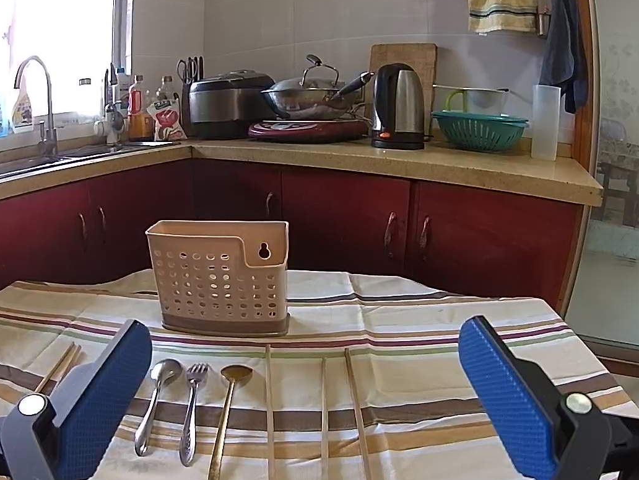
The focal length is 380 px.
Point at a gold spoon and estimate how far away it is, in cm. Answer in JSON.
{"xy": [223, 420], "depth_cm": 35.0}
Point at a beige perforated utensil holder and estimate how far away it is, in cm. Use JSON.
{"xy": [221, 283], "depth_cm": 48.5}
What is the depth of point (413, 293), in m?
0.653
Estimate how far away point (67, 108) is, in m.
1.376
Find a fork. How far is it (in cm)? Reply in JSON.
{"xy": [192, 404], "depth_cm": 36.5}
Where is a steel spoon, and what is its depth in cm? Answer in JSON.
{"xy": [156, 398], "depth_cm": 37.1}
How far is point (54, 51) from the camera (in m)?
1.276
